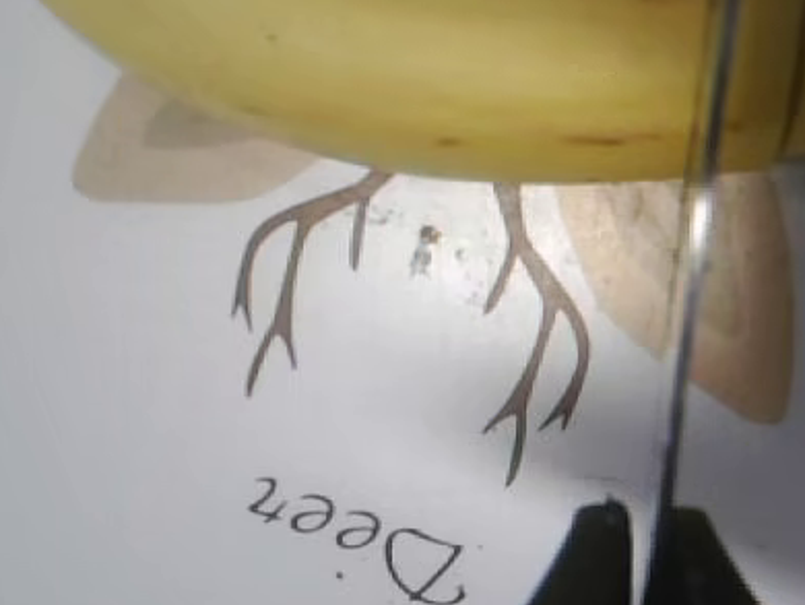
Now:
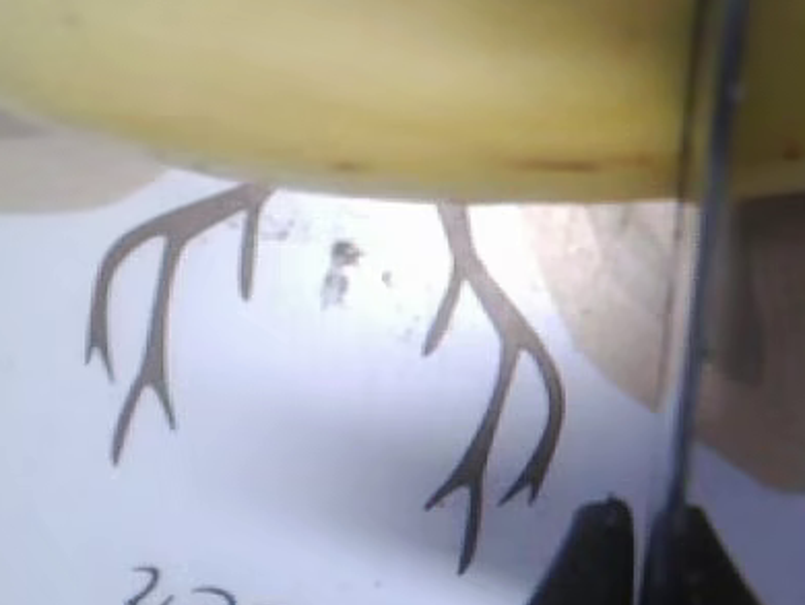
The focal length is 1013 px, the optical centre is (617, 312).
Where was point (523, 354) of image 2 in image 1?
[559, 313]
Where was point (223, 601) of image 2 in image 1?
[324, 506]
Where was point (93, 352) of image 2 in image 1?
[238, 308]
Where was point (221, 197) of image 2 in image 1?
[340, 192]
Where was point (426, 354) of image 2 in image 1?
[486, 312]
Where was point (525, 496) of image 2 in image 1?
[559, 424]
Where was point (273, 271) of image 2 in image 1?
[375, 248]
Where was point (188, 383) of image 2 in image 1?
[308, 333]
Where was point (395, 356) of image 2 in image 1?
[463, 313]
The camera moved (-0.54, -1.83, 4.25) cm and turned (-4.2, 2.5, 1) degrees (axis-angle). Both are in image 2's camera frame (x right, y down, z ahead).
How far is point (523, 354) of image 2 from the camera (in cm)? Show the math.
Same point in image 1: (559, 313)
Lens distortion: small
Without the rotation = (559, 313) rotated by (4.2, -2.5, -1) degrees = (514, 240)
Shift in y = 240 - 354 = -114 px
Pixels from centre = 240 - 312 = -72 px
Depth = (focal length * move down - pixels from centre * move ahead) / shift = (1013 * (-1.83) - (-72) * 4.25) / (-114) = (-1853.79 - (-306)) / (-114) = -1547.79 / (-114) = 13.6 cm
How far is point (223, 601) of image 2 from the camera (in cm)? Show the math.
Same point in image 1: (324, 506)
Lens distortion: small
Without the rotation = (324, 506) rotated by (4.2, -2.5, -1) degrees = (282, 437)
Shift in y = 437 - 601 = -164 px
Pixels from centre = 437 - 312 = 125 px
Depth = (focal length * move down - pixels from centre * move ahead) / shift = (1013 * (-1.83) - 125 * 4.25) / (-164) = (-1853.79 - 531.25) / (-164) = -2385.04 / (-164) = 14.5 cm
